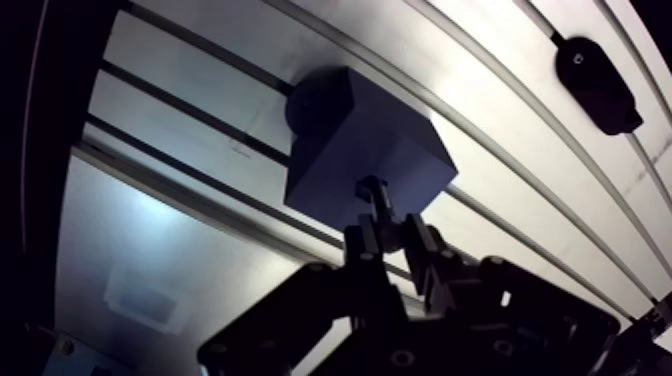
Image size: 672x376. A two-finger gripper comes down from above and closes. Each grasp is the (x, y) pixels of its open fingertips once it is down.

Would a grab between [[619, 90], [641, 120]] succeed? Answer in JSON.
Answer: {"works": true}

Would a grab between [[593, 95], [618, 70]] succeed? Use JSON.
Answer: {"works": false, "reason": "slips"}

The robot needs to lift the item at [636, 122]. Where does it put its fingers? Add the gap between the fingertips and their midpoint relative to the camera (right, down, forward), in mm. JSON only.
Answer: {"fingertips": [[613, 125], [636, 99]], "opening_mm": 32, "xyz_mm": [251, -66, 240]}

